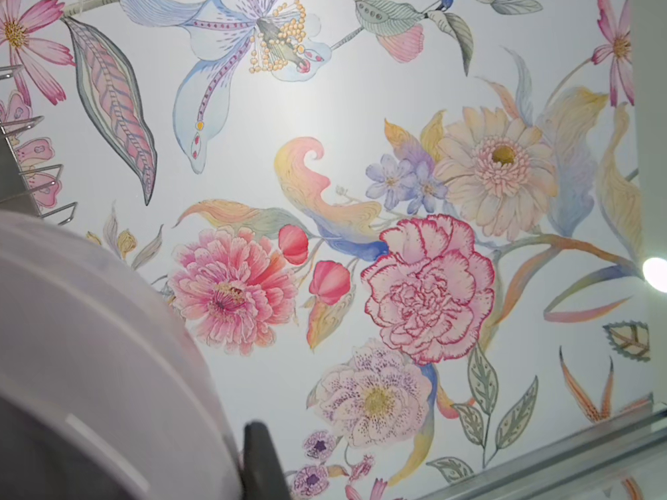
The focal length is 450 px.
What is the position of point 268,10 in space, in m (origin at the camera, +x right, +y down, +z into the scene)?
(-0.057, -0.200, 0.374)

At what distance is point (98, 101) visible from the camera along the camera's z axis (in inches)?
13.42

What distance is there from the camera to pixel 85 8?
1.031ft

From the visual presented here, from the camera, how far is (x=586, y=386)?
0.637 meters

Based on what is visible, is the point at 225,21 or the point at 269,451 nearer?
the point at 269,451

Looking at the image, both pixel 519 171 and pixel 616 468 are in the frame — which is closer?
pixel 519 171

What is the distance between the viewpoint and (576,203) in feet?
1.828

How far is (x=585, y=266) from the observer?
1.921 feet

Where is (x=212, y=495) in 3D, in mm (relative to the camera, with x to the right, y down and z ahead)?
(-19, 35, 71)

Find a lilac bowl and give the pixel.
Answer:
[13,312]

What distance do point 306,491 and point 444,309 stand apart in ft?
0.801

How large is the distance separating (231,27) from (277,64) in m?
0.051

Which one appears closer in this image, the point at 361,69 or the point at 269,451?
the point at 269,451

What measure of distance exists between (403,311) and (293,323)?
12.1 cm

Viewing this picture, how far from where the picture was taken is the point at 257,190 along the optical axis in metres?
0.420

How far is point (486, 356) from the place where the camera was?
574mm

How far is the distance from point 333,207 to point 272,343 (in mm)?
147

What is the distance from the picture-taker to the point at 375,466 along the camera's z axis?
56.2 cm
